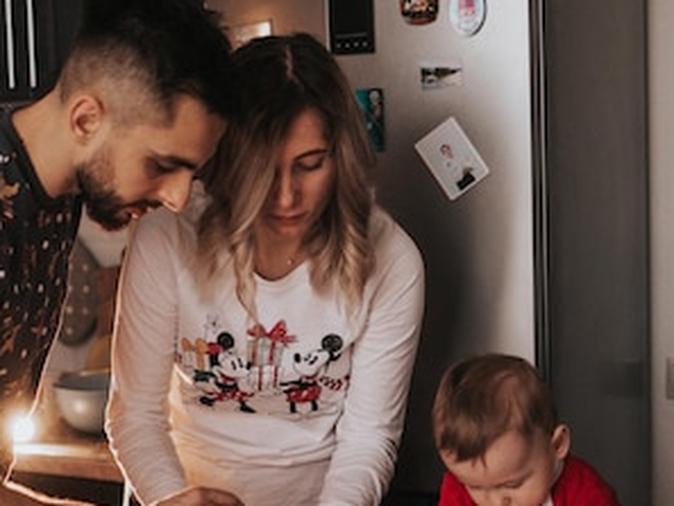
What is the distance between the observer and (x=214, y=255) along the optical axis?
2.04 meters

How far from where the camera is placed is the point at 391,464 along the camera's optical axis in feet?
6.74

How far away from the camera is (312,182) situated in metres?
2.01

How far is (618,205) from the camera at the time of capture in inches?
112

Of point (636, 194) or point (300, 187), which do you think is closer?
point (300, 187)

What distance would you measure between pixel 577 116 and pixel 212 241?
0.91m

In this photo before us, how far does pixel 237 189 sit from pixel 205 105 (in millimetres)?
381

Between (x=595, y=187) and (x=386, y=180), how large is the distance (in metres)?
0.42

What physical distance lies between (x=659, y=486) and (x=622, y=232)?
57 centimetres

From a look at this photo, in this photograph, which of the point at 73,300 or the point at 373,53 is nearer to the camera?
the point at 373,53

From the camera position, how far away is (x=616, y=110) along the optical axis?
2.83 metres

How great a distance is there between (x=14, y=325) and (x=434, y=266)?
1.07 m

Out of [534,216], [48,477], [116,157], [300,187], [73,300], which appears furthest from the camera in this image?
[73,300]

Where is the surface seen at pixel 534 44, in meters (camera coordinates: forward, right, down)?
(2.49, 0.34, -0.36)

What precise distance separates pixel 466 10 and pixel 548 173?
12.5 inches

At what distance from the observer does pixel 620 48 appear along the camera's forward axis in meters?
2.85

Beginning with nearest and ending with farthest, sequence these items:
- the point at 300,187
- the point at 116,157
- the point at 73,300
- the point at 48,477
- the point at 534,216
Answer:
the point at 116,157
the point at 300,187
the point at 534,216
the point at 48,477
the point at 73,300

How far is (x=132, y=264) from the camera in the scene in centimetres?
207

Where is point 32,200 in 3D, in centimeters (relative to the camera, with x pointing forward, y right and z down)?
(162, -34, -6)

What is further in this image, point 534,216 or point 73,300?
point 73,300

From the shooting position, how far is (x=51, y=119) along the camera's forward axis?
1.62 m

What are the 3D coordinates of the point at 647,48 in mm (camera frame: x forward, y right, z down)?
(3002, 641, -421)

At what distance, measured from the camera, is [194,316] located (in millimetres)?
2057
